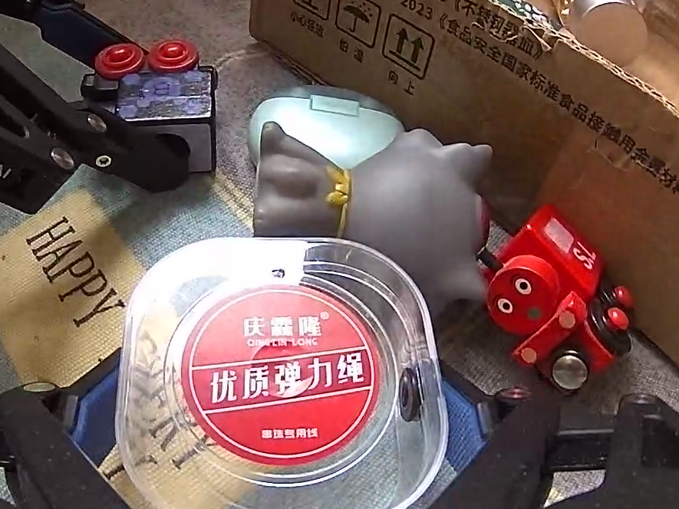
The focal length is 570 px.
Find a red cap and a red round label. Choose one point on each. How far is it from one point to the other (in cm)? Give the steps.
Red cap: pixel (122, 58), depth ≈ 20.1 cm
Red round label: pixel (280, 369), depth ≈ 11.3 cm
Difference in the image plane ≈ 10.9 cm
Depth difference = 20.1 - 11.3 = 8.8 cm
Distance = √(difference in the image plane² + depth difference²) = √(10.9² + 8.8²) = 14.0 cm
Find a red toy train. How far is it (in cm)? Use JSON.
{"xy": [548, 293], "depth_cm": 14.4}
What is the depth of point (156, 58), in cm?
20.1
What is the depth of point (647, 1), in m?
0.300
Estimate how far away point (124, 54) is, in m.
0.202
